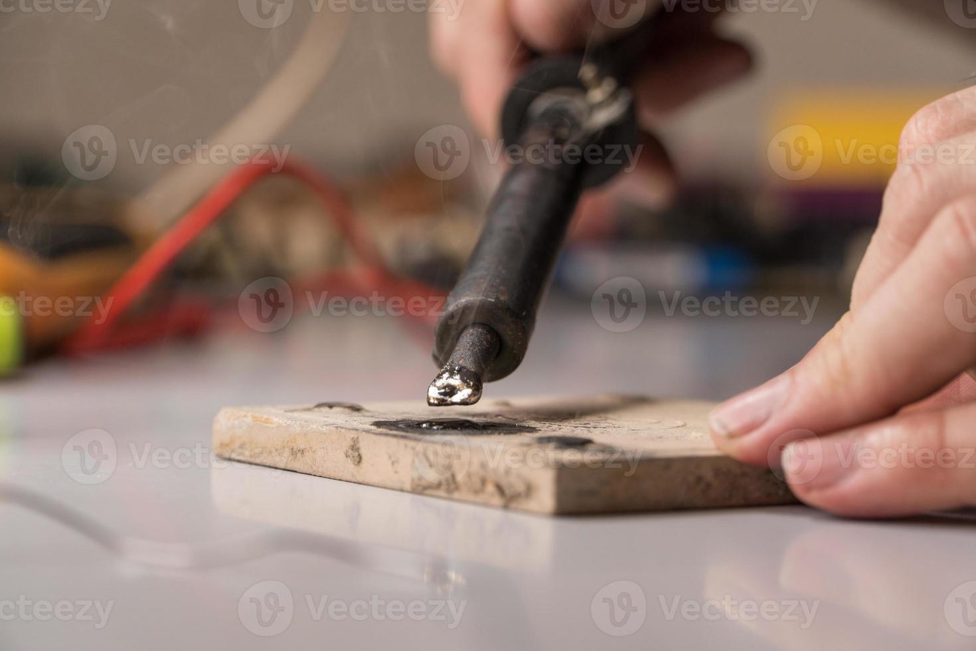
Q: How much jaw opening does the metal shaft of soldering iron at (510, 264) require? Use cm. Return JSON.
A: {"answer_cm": 1.6}
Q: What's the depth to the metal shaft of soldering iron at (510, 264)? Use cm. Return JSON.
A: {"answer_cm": 31.7}
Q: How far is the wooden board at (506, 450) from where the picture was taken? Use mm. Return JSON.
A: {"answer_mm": 276}
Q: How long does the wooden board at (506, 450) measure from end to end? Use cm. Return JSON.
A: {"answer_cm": 10.6}
